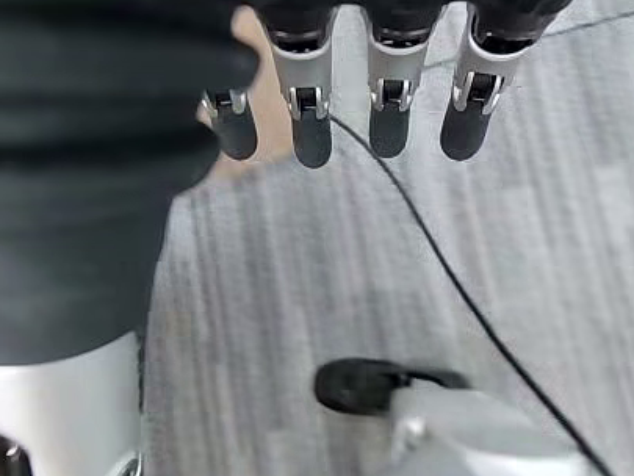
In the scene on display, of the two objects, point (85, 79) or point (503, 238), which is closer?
point (85, 79)

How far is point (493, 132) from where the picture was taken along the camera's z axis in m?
0.63

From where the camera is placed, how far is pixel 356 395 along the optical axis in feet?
1.88

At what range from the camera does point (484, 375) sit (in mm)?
579

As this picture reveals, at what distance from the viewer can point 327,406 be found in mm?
587

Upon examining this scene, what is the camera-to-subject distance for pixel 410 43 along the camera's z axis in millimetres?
139

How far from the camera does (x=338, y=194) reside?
25.33 inches

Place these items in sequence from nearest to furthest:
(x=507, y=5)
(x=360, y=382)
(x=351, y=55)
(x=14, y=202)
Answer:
(x=14, y=202), (x=507, y=5), (x=360, y=382), (x=351, y=55)

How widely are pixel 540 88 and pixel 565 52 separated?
0.05 meters

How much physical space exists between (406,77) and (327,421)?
1.686 ft

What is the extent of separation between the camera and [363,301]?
615mm

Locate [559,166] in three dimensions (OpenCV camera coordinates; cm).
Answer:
(28.7, -8.4, 61.1)

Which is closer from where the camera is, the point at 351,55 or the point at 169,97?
the point at 169,97

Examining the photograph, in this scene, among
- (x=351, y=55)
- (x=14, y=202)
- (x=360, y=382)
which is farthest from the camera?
(x=351, y=55)

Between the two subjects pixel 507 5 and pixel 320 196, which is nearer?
pixel 507 5

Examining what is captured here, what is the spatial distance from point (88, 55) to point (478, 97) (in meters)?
0.13

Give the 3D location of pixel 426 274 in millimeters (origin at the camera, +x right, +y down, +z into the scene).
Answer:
(133, 45, 610)

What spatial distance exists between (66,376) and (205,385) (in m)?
0.59

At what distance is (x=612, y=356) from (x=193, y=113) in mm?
626

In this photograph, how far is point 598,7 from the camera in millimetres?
638

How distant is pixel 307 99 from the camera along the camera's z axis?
158mm

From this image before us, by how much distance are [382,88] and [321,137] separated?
28 mm

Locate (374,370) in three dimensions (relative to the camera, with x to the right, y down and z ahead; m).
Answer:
(0.068, 0.155, 0.579)
